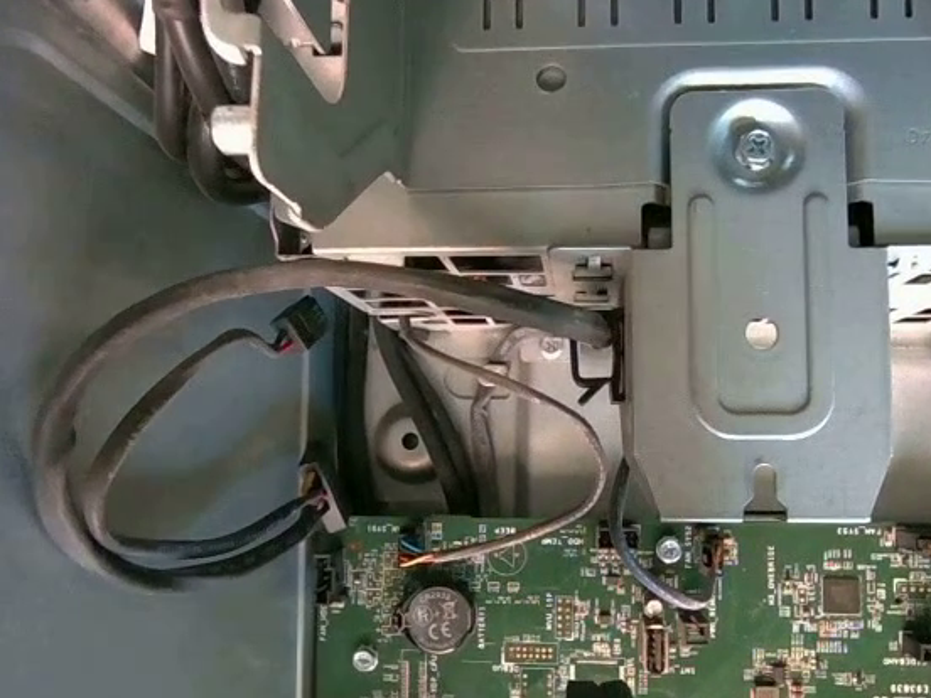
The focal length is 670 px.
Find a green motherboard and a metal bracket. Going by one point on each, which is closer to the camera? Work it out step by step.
Green motherboard: at (840, 661), depth ≈ 20.1 cm
Metal bracket: at (759, 319), depth ≈ 12.6 cm
Comparison: 12.6 < 20.1
Answer: metal bracket
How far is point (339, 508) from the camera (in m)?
0.201
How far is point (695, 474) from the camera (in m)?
0.125
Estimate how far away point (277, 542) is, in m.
0.162
